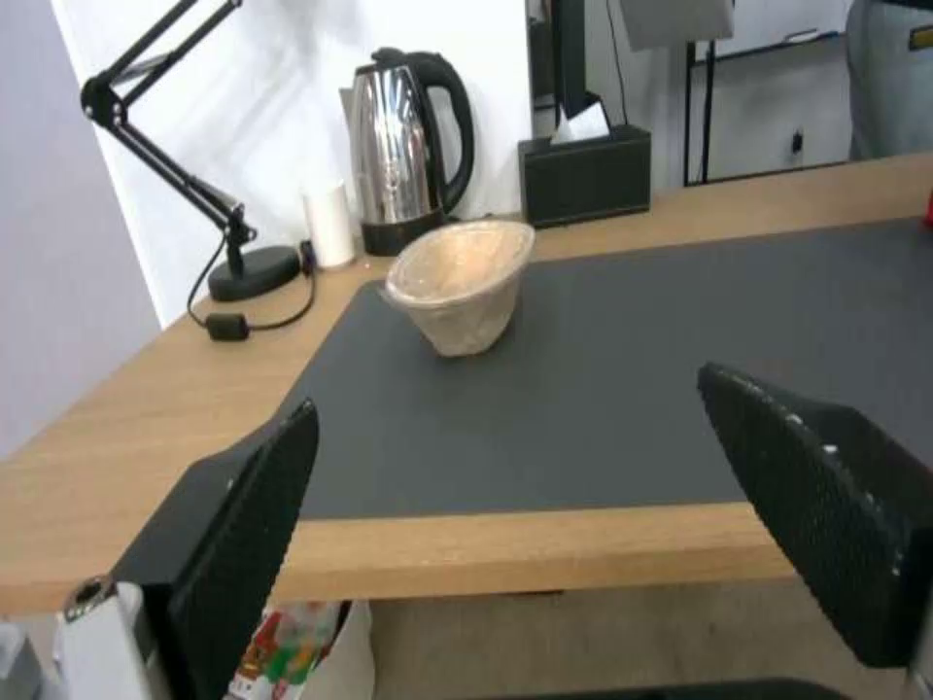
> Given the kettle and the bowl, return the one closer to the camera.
The bowl
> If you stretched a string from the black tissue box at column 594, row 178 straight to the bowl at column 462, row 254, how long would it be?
0.309 m
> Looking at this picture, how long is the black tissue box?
0.203 m
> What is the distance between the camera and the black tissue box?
0.757 m
